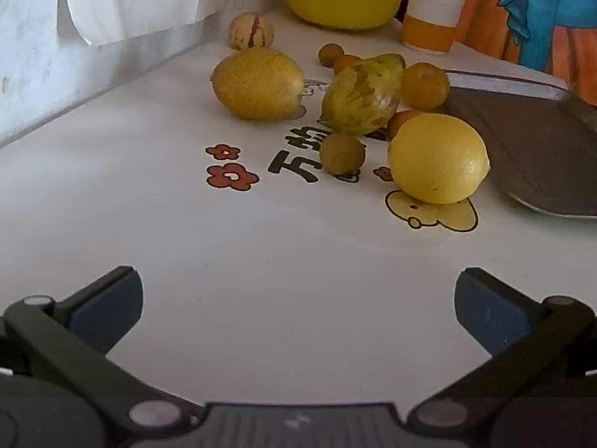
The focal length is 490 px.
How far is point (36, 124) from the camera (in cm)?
29.5
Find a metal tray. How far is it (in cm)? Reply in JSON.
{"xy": [557, 154], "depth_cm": 40.7}
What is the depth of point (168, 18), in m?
0.410
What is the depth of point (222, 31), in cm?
57.0
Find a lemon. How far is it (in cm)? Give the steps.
Pixel: (439, 160)
Edge pixels: (412, 197), (463, 121)
Size in the image = sqrt((463 - 412)^2 + (197 - 121)^2) = 92 px
Physical size: about 5.6 cm
Depth = focal length * physical size / size in the image = 490 * 5.6 / 92 = 29.8 cm
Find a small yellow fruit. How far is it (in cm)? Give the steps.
Pixel: (255, 83)
Edge pixels: (212, 83), (304, 83)
Size in the image = 304 - 212 = 92 px
Physical size: about 6.6 cm
Depth = focal length * physical size / size in the image = 490 * 6.6 / 92 = 35.2 cm
